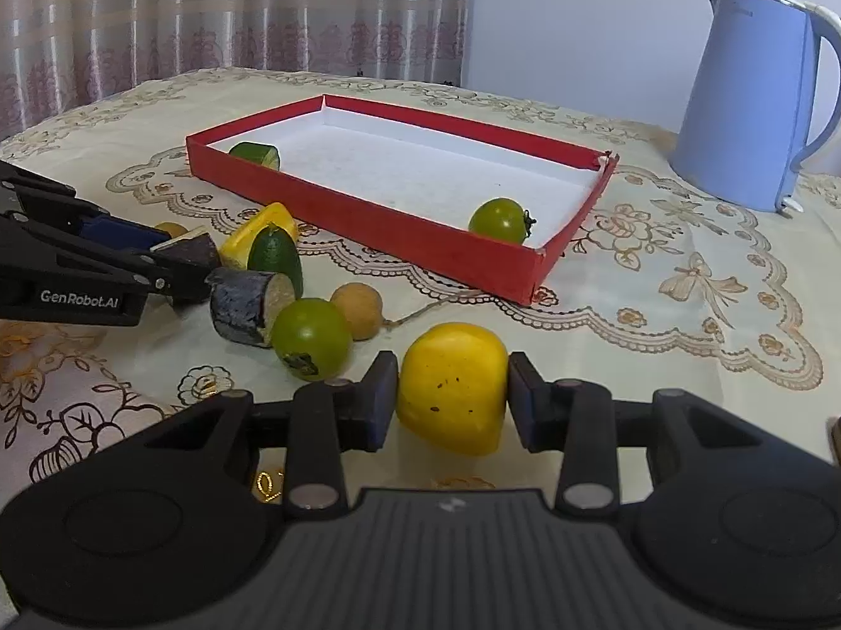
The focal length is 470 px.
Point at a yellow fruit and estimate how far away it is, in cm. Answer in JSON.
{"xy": [453, 387], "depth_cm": 13.0}
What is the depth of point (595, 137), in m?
0.560
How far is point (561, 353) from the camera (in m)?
0.223
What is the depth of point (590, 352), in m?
0.225
